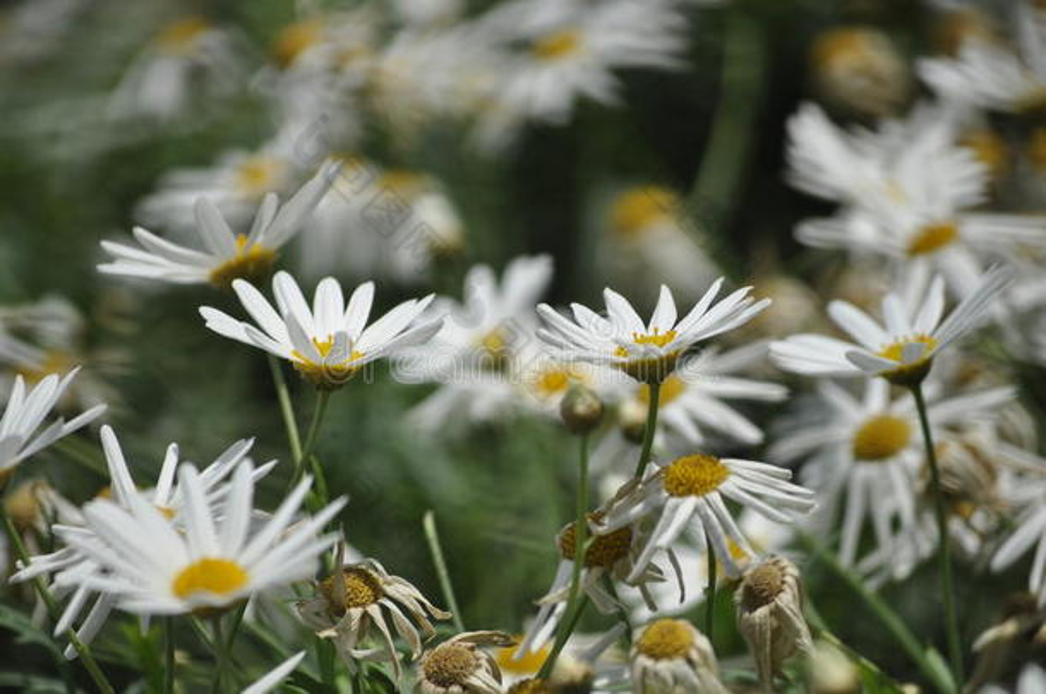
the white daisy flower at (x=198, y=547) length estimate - 4.2 cm
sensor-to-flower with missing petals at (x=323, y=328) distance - 36.4 cm
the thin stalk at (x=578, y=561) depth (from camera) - 31.8 cm
